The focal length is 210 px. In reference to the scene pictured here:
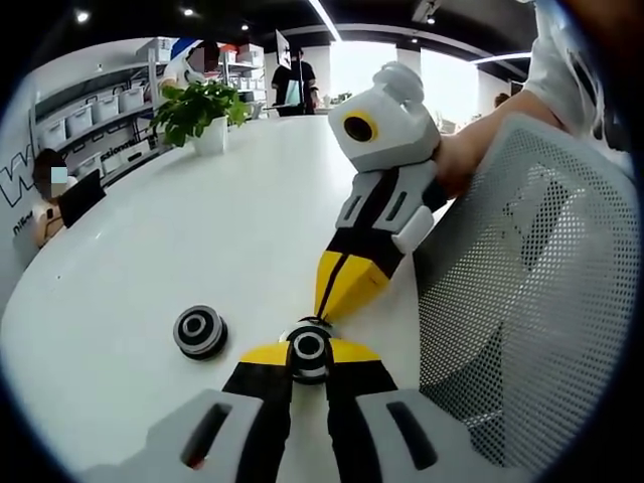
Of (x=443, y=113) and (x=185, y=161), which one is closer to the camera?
(x=185, y=161)

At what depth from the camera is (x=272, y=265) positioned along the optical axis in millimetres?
207

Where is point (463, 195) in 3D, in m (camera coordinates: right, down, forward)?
(0.139, -0.047, 0.166)

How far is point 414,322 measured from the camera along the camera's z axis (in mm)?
151

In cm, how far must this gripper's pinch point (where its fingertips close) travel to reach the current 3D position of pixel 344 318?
4.6

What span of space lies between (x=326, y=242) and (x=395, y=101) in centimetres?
16.0

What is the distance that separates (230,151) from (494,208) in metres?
0.72

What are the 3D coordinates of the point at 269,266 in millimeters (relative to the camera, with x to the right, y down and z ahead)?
(-49, 21, 206)

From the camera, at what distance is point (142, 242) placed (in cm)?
24.8

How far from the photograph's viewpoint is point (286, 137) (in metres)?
0.73

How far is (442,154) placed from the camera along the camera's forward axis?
138 millimetres

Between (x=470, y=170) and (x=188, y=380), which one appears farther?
(x=470, y=170)

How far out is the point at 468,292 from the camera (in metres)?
0.14

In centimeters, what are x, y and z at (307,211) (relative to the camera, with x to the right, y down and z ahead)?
(-1.5, -4.5, 28.3)

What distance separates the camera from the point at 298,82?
5.049 feet

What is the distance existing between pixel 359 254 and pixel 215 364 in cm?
13.2

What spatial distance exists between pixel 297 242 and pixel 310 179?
181 millimetres

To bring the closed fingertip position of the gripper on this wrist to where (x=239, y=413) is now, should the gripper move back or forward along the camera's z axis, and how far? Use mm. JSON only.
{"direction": "back", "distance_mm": 67}

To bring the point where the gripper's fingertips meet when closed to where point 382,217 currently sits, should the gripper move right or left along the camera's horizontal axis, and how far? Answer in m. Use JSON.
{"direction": "right", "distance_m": 0.039}

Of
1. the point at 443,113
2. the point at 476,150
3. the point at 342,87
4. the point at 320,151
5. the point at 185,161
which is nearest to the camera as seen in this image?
the point at 476,150

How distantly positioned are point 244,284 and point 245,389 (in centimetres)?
13.3

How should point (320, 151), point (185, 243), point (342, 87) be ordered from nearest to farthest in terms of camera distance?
point (185, 243) < point (320, 151) < point (342, 87)

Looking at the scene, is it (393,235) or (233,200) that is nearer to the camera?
(393,235)

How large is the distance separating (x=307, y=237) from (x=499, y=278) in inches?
7.75

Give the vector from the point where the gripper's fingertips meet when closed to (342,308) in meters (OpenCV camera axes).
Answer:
(0.012, -0.016, 0.022)

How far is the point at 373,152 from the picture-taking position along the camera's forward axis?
0.454ft

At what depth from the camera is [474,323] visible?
0.12 meters
